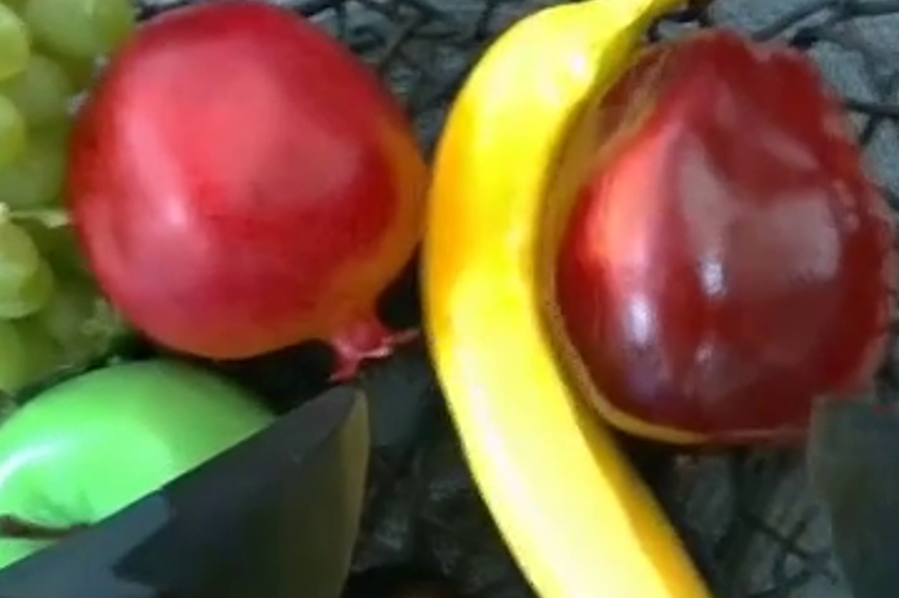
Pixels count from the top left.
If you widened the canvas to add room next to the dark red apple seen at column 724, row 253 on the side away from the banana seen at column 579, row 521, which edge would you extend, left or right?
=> right
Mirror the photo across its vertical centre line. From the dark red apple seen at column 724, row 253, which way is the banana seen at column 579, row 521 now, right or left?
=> right
